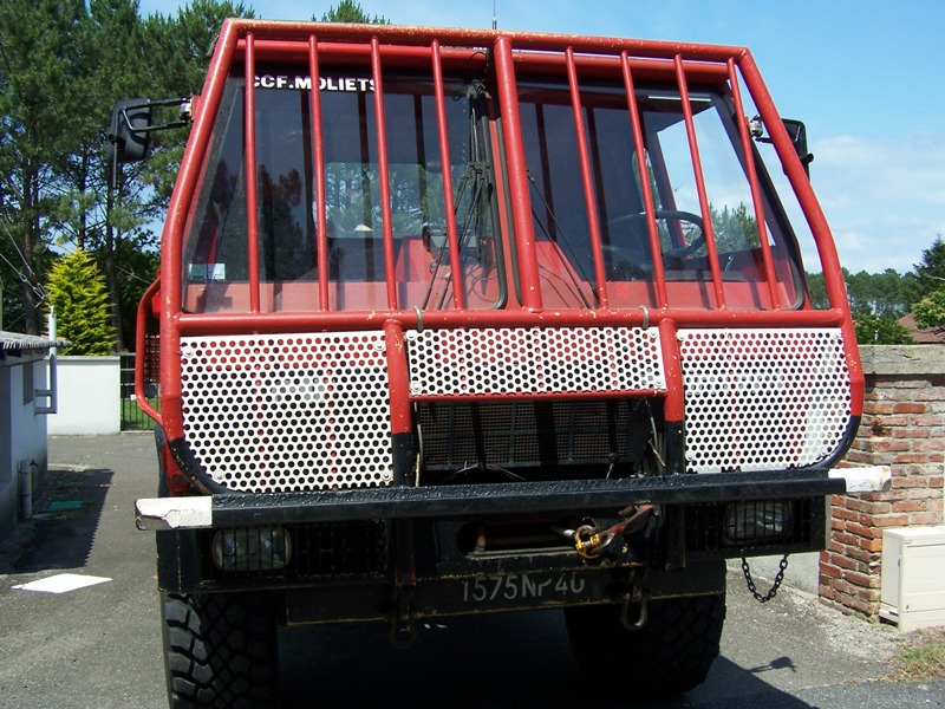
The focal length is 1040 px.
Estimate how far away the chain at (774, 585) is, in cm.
353.4
